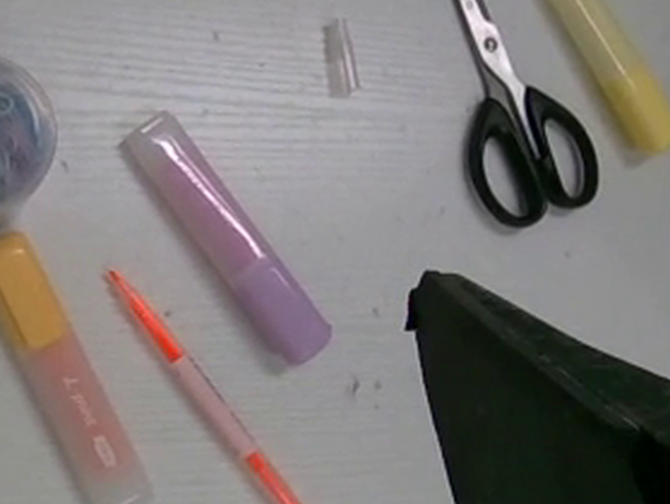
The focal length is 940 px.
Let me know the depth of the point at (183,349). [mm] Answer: 379 mm
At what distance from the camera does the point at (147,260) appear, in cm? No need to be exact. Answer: 38 cm
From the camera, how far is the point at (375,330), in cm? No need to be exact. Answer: 42 cm
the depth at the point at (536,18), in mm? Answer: 474 mm
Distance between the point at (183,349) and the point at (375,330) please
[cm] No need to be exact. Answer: 9 cm
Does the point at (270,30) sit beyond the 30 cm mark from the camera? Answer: yep
